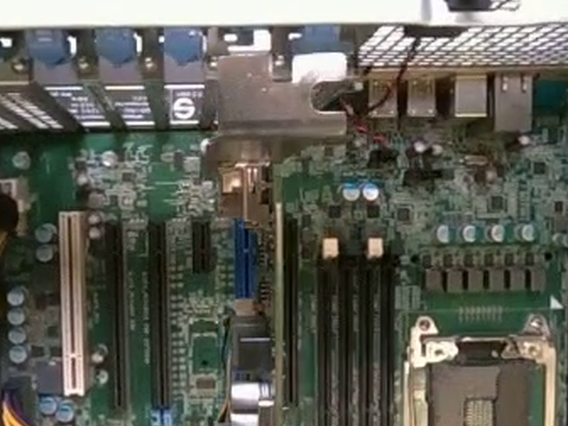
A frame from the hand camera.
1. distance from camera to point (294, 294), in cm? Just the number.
31.9
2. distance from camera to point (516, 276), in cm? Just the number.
33.4
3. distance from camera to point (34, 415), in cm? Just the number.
29.8
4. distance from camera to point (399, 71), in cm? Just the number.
30.4
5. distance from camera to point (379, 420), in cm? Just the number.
32.8
